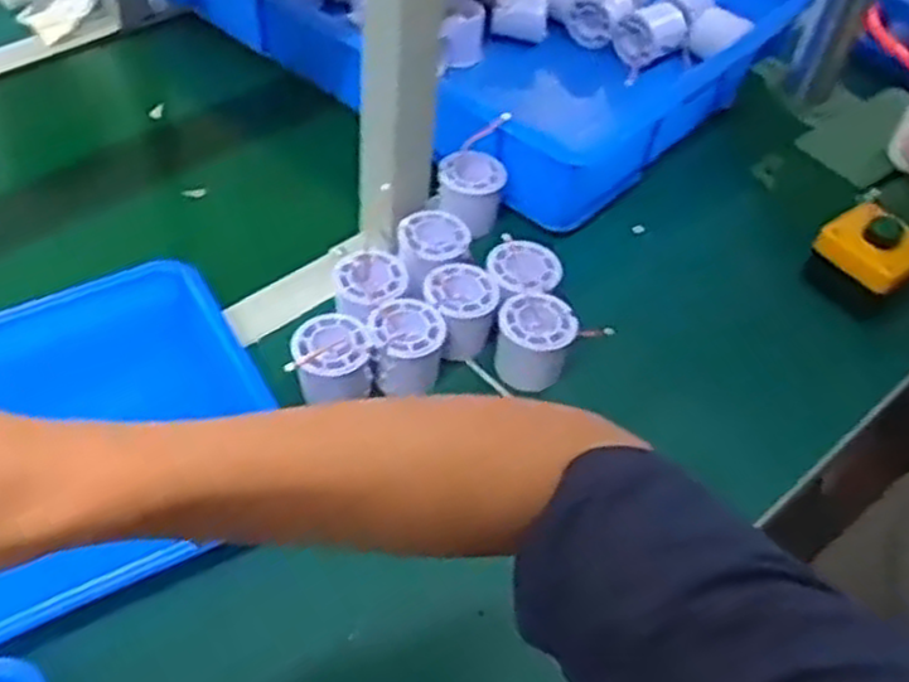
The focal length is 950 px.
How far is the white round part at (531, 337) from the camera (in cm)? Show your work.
Opposite edges: (536, 292), (536, 394)
Physical span ≈ 7.8 cm
Span in pixels = 394 − 292 = 102 px
Distance = focal length × physical span ÷ span in pixels = 950 × 7.8 ÷ 102 = 72.6 cm
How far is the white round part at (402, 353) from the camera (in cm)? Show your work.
Opposite edges: (407, 296), (407, 396)
Physical span ≈ 7.5 cm
Span in pixels = 396 − 296 = 100 px
Distance = focal length × physical span ÷ span in pixels = 950 × 7.5 ÷ 100 = 71.2 cm
